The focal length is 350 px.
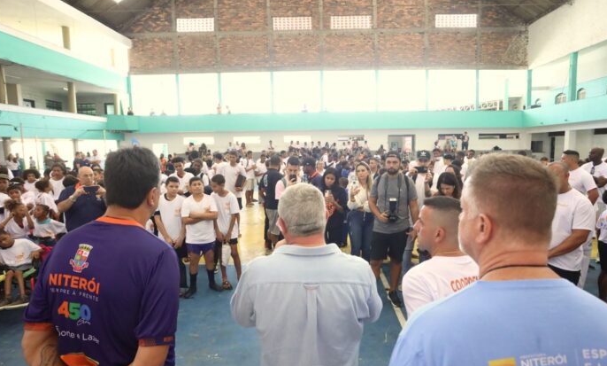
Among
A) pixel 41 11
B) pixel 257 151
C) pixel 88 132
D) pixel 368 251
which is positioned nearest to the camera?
pixel 368 251

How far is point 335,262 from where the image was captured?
1.80 meters

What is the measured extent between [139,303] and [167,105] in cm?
2192

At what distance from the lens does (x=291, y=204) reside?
6.21ft

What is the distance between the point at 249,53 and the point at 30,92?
39.0 ft

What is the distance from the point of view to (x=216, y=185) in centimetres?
541

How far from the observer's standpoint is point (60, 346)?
158 cm

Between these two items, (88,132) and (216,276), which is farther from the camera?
(88,132)

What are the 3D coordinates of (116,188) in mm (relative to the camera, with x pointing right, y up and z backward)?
(-816, -22, -1585)

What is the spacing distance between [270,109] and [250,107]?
1215 mm

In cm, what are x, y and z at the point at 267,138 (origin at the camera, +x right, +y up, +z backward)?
(-213, 266, -2132)

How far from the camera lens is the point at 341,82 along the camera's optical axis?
20.8 m

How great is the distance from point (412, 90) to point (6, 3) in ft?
62.4

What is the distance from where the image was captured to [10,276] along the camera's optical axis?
4.60m

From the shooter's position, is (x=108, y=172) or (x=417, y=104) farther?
(x=417, y=104)

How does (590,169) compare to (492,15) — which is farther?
(492,15)

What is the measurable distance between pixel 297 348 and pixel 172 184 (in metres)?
4.07

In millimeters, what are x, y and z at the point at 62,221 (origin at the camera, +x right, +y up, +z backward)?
(-4037, -635, -6127)

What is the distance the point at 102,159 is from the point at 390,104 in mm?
15855

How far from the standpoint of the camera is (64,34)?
16824 mm

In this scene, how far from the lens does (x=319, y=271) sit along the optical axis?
1756mm

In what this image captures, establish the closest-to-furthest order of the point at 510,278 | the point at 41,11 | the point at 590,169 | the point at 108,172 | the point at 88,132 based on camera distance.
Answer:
the point at 510,278 → the point at 108,172 → the point at 590,169 → the point at 41,11 → the point at 88,132

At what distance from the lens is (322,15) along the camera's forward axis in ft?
66.0
